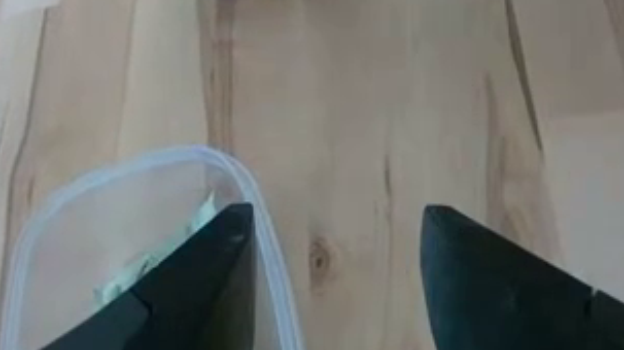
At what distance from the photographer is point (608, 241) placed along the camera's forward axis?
224 millimetres

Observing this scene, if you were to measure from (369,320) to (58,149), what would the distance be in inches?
6.53

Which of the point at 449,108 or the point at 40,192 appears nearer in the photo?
the point at 449,108

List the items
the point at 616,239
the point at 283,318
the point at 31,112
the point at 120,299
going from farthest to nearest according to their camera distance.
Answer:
the point at 31,112 > the point at 283,318 > the point at 616,239 > the point at 120,299

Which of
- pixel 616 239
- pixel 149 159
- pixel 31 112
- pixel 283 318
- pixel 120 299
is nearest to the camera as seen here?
pixel 120 299

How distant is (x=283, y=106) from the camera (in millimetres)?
280

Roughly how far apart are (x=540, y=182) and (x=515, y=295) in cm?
17.2

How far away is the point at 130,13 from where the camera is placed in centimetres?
32.5

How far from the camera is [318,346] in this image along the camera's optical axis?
239 mm

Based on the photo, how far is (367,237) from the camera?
248 mm

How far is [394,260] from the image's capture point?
0.796 feet

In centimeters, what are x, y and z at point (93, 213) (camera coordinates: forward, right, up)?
(28.7, -9.5, -1.6)

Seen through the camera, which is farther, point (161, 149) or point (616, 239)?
point (161, 149)

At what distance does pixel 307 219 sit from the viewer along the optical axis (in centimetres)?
25.8

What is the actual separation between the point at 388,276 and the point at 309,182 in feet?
0.159

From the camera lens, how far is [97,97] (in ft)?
1.020

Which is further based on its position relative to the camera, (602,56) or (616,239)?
(602,56)

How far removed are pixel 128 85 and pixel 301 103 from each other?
89 millimetres

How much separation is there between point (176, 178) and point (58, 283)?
0.066m

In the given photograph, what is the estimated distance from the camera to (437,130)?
256 mm

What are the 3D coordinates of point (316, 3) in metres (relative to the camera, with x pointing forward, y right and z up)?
(0.294, 0.002, 0.077)

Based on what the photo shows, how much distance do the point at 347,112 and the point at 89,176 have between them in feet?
0.391

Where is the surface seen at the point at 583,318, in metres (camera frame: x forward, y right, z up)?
(0.071, 0.028, -0.014)
